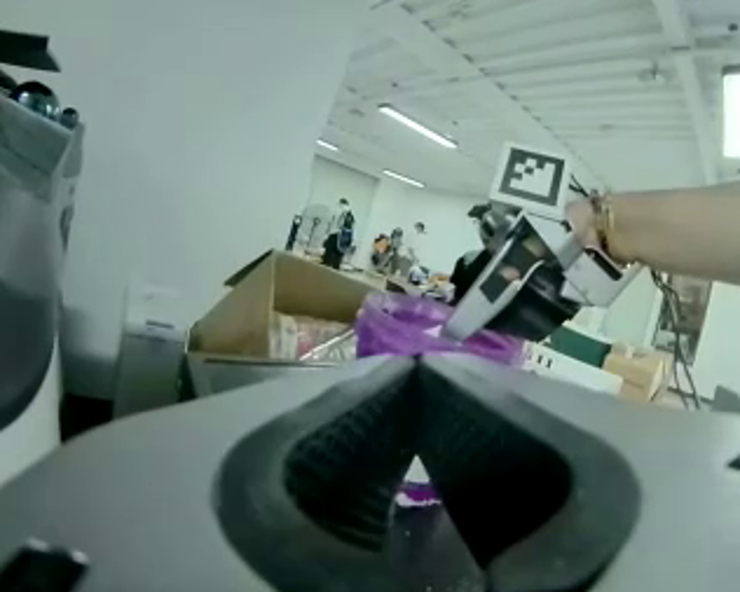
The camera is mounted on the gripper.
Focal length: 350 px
1. What's the distance to the spot at pixel [263, 179] from the camera position (metres)? Return JSON.
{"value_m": 1.31}
2. What's the camera-distance offset of the spot at pixel [324, 183] beyond the spot at pixel [408, 307] (metres)? Return JSON.
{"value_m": 4.58}
3. Find the depth of the spot at pixel [247, 5]. [metres] Return JSON.
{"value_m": 0.96}
4. At what distance from the camera does the spot at pixel [296, 356] appear (metres)? Return JSON.
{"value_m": 1.00}
